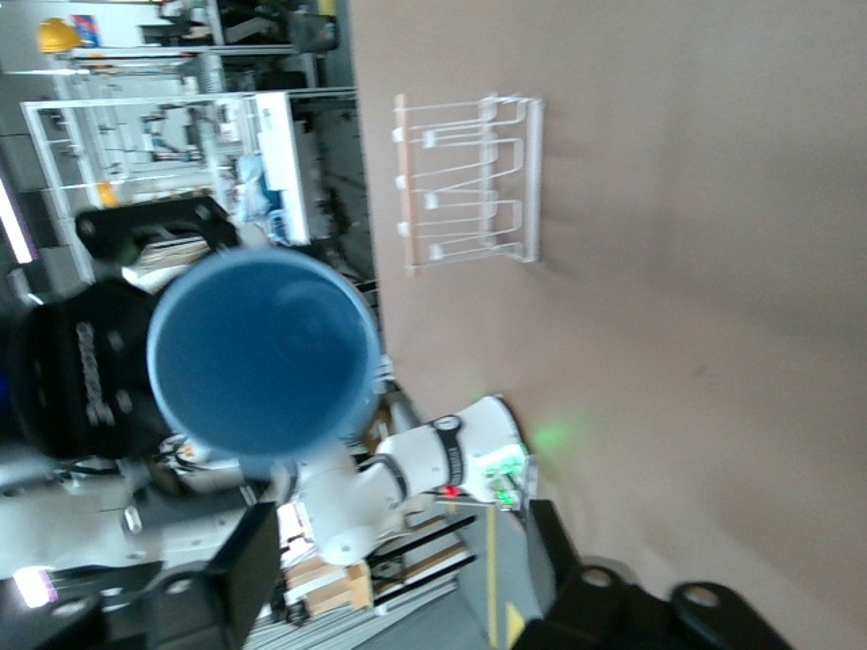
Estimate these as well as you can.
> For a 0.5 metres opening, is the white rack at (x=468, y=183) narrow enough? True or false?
True.
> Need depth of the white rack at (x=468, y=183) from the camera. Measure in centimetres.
91.3 centimetres.
